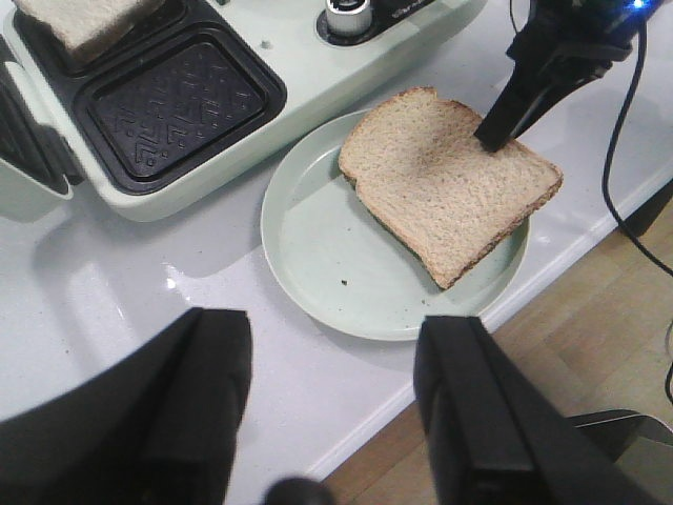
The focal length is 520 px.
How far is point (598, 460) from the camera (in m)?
0.07
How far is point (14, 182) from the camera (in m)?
0.27
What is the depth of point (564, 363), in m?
1.04
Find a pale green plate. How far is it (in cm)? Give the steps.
Position in the image: (334, 260)
Edges: (275, 173), (482, 310)
Apparent size = sqrt((482 - 275)^2 + (310 - 173)^2) = 248 px
Physical size: about 17.6 cm
Depth = focal length * physical size / apparent size = 520 * 17.6 / 248 = 36.9 cm
